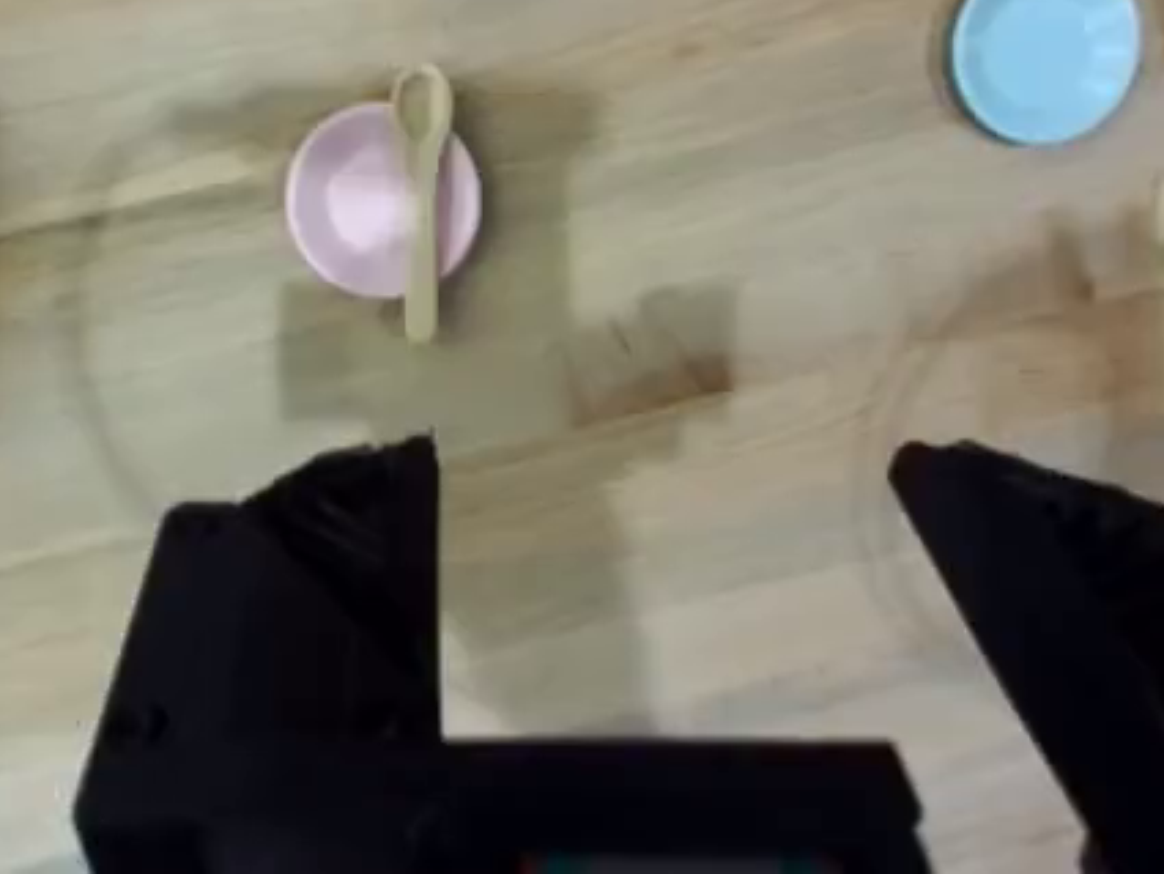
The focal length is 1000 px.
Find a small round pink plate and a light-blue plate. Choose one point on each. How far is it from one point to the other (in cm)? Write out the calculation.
Small round pink plate: pixel (349, 198), depth ≈ 41.1 cm
Light-blue plate: pixel (1047, 23), depth ≈ 41.9 cm
Gap across the image ≈ 30.3 cm
Depth gap = 41.9 - 41.1 = 0.8 cm
Total distance = sqrt(gap across the image^2 + depth gap^2) = sqrt(30.3^2 + 0.8^2) = 30.3 cm
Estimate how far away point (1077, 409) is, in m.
0.449
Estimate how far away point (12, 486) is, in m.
0.427
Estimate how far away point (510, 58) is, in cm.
41.3
